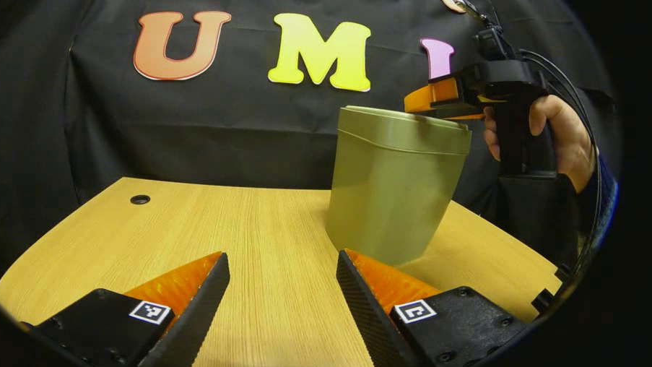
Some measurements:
Quick check: how far is the bin at pixel (394, 186) from point (406, 193) in cm? Use a full sentence. -> Taking depth into account, the bin at pixel (394, 186) and point (406, 193) are 2.6 cm apart.
Does point (403, 170) lie farther from the camera than the desk at pixel (232, 221)? -> No.
Tell me which of point (268, 256) and the bin at pixel (394, 186) is more distant from the lens. Use a full sentence. -> Out of point (268, 256) and the bin at pixel (394, 186), the one further from the camera is point (268, 256).
Depth reading at point (406, 193) in cm? Tell me briefly. -> Point (406, 193) has a depth from the camera of 31.5 cm.
Please tell me the depth of point (398, 165) as seen from the camera. (Unit: cm) Tell me briefly. -> The camera is separated from point (398, 165) by 29.2 cm.
Estimate how far from the lens point (421, 181) is. (Unit: cm) Tell me briefly. -> In camera coordinates, point (421, 181) has a depth of 31.2 cm.
Not the pixel distance, the real one: how far is point (361, 81) from the desk at pixel (232, 221) in cm? Use a full sentence. -> The distance of point (361, 81) from the desk at pixel (232, 221) is about 63.0 cm.
